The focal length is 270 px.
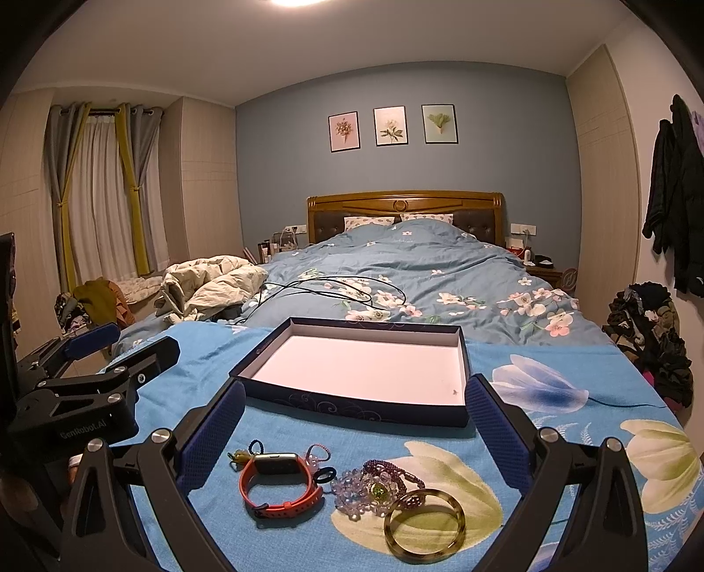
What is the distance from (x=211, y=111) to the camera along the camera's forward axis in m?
2.071

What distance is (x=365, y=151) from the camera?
2225mm

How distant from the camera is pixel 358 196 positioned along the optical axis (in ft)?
7.690

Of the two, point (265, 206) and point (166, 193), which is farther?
point (265, 206)

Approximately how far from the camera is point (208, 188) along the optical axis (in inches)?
91.74

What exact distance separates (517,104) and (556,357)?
2545 millimetres

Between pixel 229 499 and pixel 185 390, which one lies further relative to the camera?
pixel 185 390

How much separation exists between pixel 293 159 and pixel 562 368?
9.299 ft

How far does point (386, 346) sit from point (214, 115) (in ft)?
10.379

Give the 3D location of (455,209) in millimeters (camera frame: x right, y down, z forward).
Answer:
(871, -815, 2093)

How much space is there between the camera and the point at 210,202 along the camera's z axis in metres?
2.400

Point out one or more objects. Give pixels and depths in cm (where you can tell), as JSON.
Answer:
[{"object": "box", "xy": [352, 405], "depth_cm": 27.7}, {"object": "purple bead bracelet", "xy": [392, 473]}, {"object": "clear bead bracelet", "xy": [352, 491]}, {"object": "watch", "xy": [282, 484], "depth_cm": 20.0}, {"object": "amber bangle", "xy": [425, 526]}]

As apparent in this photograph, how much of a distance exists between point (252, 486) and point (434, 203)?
7.690 feet

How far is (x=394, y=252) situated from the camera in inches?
56.81

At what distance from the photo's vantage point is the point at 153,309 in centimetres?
187.4

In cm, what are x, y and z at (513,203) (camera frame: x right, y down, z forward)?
(141.8, -90.4, 196.7)

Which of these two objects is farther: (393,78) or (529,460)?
(393,78)

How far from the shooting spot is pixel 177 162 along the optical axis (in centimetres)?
192.6
